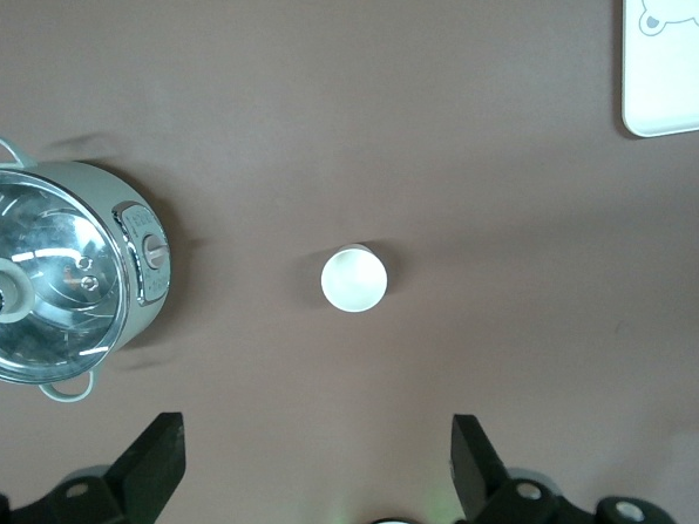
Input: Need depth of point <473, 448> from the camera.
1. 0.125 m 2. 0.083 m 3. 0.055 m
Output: 1.
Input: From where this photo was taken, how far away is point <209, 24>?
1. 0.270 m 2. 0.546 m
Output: 2.
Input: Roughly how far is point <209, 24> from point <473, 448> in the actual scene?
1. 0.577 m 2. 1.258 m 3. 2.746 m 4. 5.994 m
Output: 1.
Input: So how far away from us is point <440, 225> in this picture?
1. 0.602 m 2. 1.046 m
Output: 1.
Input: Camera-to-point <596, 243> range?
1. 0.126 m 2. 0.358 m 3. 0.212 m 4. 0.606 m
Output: 4.
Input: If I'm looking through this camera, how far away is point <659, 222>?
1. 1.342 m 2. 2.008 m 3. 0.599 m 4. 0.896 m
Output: 3.
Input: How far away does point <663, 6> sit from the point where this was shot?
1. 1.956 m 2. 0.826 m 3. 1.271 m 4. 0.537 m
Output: 4.
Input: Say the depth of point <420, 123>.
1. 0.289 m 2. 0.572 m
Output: 2.
